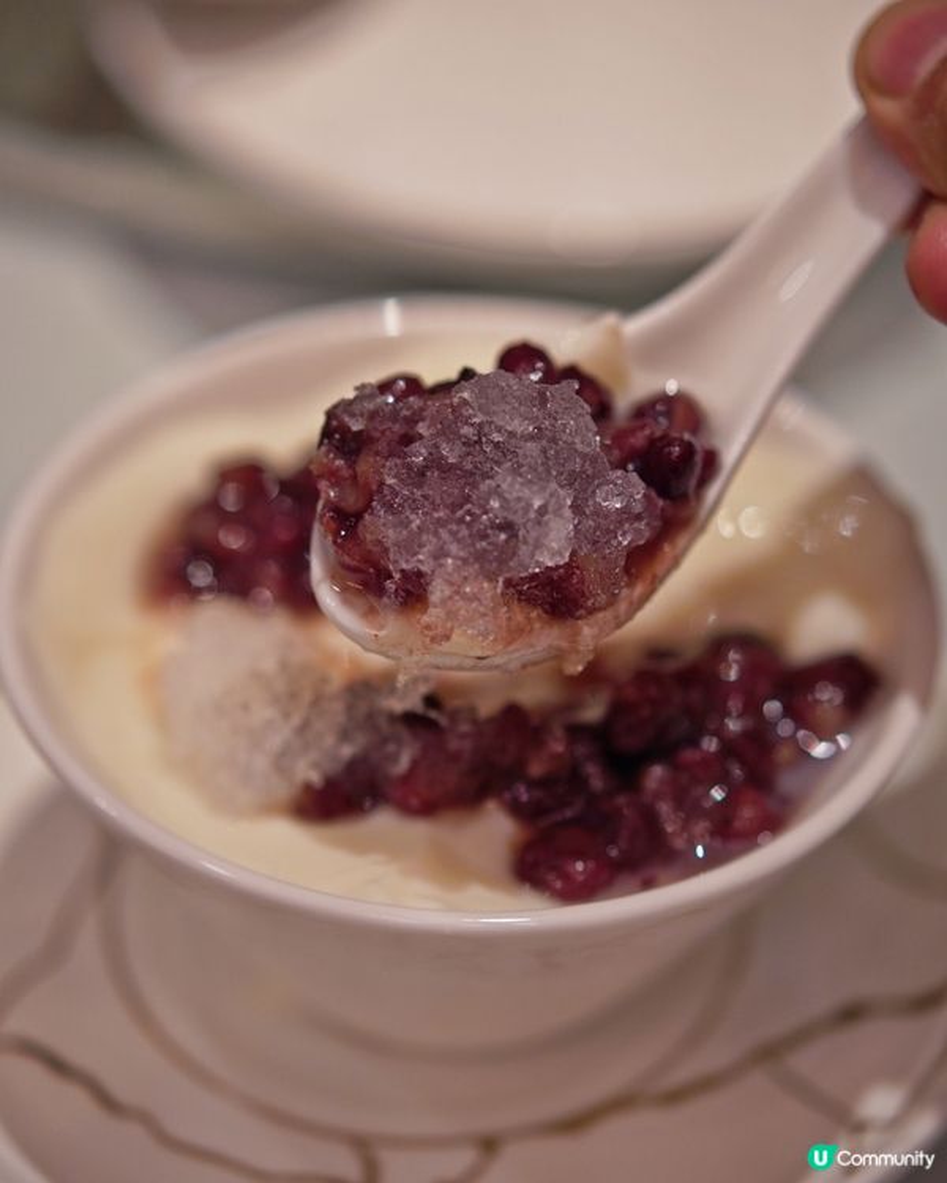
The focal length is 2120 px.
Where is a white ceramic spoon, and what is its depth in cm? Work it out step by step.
Location: (711, 361)
Edge pixels: (426, 660), (895, 163)
Apparent span = √((895 − 426)² + (660 − 163)²) = 683 px
Actual span ≈ 8.1 cm
Depth = focal length × actual span / apparent span = 2120 × 8.1 / 683 = 25.1 cm
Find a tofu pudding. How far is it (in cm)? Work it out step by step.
Location: (344, 699)
Edge pixels: (54, 686), (894, 630)
Apparent span = √((894 − 54)² + (686 − 630)²) = 842 px
Actual span ≈ 10.1 cm
Depth = focal length × actual span / apparent span = 2120 × 10.1 / 842 = 25.4 cm
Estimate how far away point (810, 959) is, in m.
0.266
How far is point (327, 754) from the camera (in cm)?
24.1
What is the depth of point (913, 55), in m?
0.230
